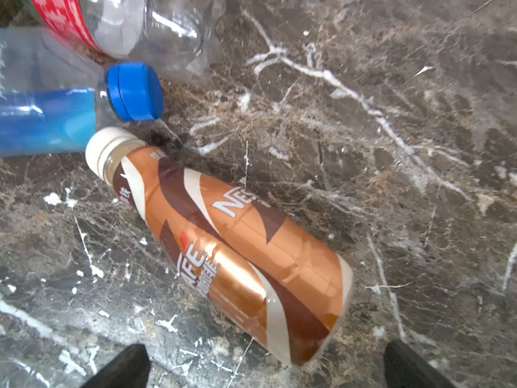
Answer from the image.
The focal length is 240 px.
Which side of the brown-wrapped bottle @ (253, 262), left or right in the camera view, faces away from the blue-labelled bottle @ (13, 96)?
Right.
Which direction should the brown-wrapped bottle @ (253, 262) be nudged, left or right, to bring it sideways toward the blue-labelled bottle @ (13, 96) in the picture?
Left.
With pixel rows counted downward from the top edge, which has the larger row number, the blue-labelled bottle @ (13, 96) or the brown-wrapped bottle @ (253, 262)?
The brown-wrapped bottle.
